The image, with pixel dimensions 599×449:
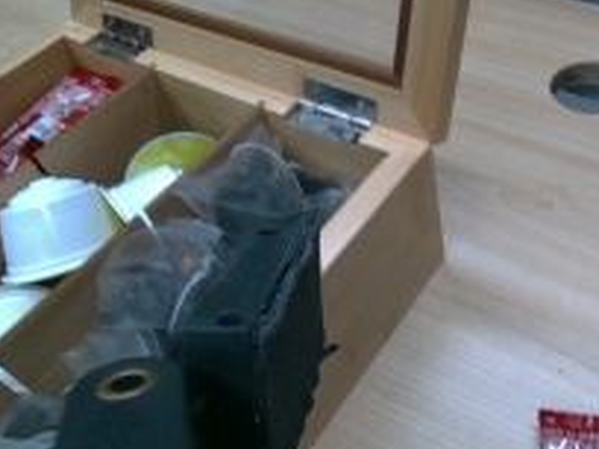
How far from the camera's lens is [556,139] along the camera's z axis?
0.330m

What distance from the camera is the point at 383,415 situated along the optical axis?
256 millimetres

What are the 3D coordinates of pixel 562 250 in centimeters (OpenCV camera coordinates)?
(12.3, 1.3, 28.3)

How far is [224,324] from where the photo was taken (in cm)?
7.5

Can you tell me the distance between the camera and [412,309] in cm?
28.4

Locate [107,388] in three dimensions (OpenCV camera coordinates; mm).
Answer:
(-19, 17, 72)

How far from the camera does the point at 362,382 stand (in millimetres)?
268

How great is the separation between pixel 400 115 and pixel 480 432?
0.421ft

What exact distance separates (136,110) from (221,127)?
43 mm

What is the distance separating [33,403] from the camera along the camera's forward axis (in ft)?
0.745

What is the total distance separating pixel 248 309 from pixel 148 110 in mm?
266

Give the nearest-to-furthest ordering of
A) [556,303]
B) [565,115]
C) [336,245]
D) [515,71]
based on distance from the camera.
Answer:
1. [336,245]
2. [556,303]
3. [565,115]
4. [515,71]

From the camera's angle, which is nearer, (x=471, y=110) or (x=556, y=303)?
(x=556, y=303)

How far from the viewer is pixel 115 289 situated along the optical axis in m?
0.244

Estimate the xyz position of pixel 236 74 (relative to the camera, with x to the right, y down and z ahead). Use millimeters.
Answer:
(-27, -68, 301)

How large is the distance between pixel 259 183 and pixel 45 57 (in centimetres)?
16.4

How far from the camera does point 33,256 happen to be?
27.2 cm

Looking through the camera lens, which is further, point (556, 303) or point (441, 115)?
point (556, 303)

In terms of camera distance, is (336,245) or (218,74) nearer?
(336,245)

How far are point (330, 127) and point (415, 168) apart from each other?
43 millimetres

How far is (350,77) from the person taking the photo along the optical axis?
0.855 feet

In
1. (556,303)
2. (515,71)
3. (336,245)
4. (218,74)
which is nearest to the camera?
(336,245)

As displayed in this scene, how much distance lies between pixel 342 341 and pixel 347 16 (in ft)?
0.514
